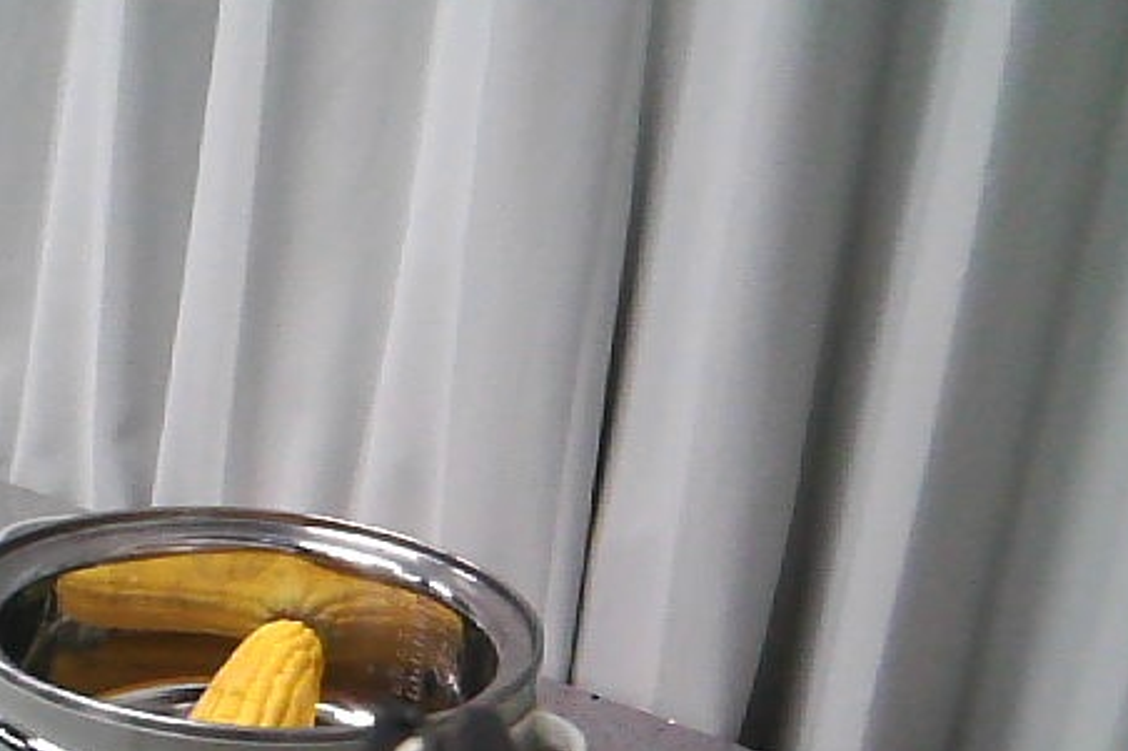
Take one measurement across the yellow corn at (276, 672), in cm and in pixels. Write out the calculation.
Real span ≈ 4.2 cm
Edges: (220, 667), (320, 677)
Apparent span = √((320 - 220)² + (677 - 667)²) = 100 px
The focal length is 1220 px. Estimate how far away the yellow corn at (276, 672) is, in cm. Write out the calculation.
Depth = focal length · real span / apparent span = 1220 · 4.2 / 100 = 51.2 cm
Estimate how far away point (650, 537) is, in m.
0.75
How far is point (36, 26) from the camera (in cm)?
99.2
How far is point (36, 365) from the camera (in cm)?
100.9
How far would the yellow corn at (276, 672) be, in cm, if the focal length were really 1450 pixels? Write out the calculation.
Depth = focal length · real span / apparent span = 1450 · 4.2 / 100 = 60.9 cm
